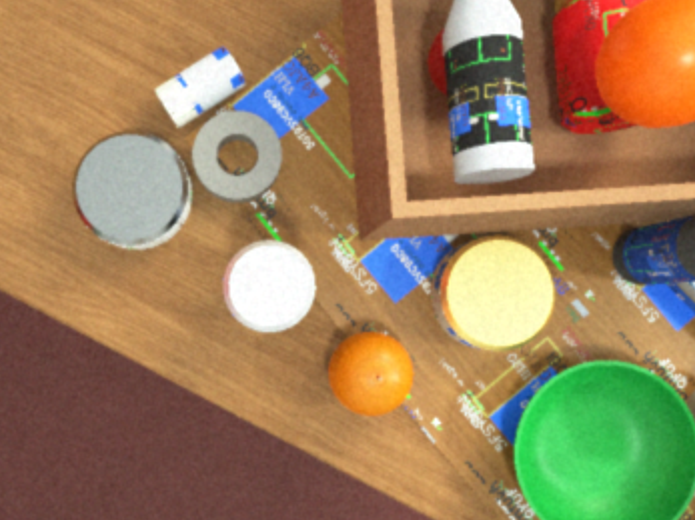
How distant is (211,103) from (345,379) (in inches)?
8.93

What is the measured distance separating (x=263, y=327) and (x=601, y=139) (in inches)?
12.96

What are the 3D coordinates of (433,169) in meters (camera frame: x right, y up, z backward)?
(0.064, 0.069, -0.512)

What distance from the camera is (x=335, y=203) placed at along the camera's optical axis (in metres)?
0.501

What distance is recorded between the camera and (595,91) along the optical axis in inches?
18.59

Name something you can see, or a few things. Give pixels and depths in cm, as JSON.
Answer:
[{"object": "can", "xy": [493, 293], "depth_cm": 47.7}]

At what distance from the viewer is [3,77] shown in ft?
1.554

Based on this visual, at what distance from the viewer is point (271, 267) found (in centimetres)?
35.9

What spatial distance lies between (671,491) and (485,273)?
212 mm

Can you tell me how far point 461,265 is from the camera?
47.5 centimetres

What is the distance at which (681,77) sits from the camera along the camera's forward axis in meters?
0.391

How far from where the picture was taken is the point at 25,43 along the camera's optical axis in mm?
478

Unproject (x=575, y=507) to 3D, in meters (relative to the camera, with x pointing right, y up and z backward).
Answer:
(0.170, -0.189, -0.498)

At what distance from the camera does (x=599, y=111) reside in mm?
473
